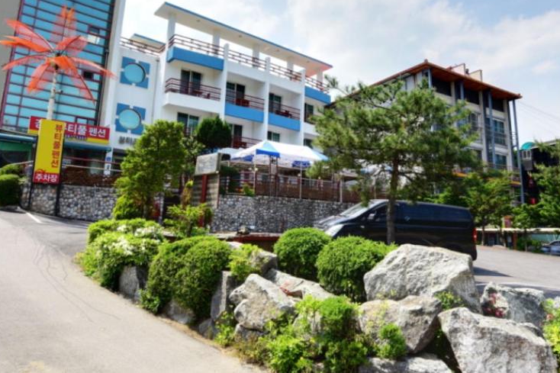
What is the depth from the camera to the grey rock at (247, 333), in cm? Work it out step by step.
Opposite edges: (234, 327), (261, 336)
True size across the line of sight ≈ 34.5 cm
Apparent size = sqrt((261 - 234)^2 + (336 - 327)^2) = 28 px
Focal length ≈ 430 px
Distance from the camera = focal length * true size / apparent size = 430 * 34.5 / 28 = 529.8 cm
